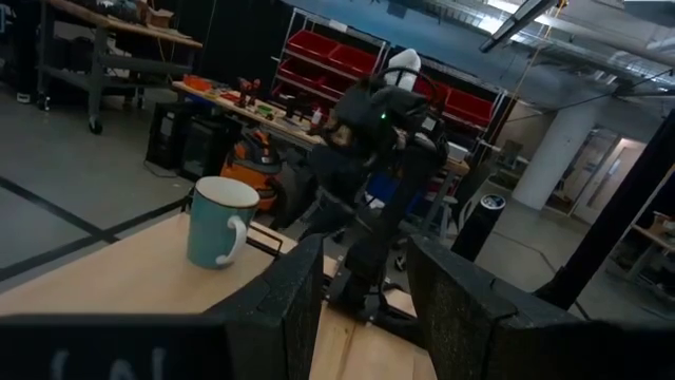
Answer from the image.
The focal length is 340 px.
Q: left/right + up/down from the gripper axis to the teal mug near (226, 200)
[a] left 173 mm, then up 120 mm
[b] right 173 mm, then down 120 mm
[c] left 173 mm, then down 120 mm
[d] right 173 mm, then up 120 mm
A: [c]
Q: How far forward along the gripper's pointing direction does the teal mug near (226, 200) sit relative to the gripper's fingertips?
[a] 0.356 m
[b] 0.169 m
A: [a]
